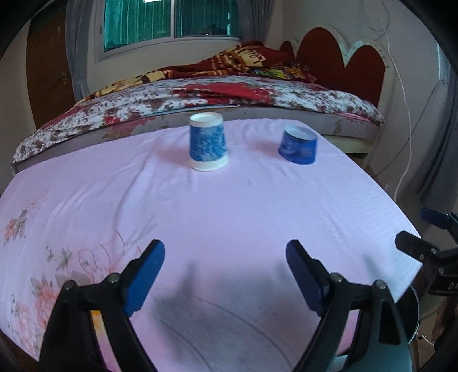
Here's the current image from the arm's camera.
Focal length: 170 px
[request] Seen from the camera, in which direction would pushing the blue cup near 298,146 sideways first bring it nearer to the white-and-blue cup near 207,138: right or left?
[reply] left
[request] If a vertical crop line were drawn between the blue cup near 298,146 and the white-and-blue cup near 207,138, which side, right or left, should you keep to retain the blue cup near 298,146?
[reply] right
